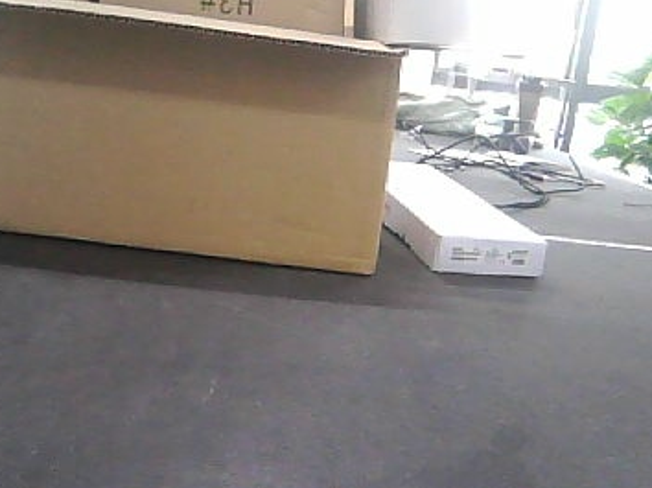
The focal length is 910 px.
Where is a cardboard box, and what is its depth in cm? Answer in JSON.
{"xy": [170, 131], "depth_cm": 94.1}
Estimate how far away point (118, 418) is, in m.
0.592
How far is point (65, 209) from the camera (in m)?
0.974
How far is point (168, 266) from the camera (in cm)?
95.4
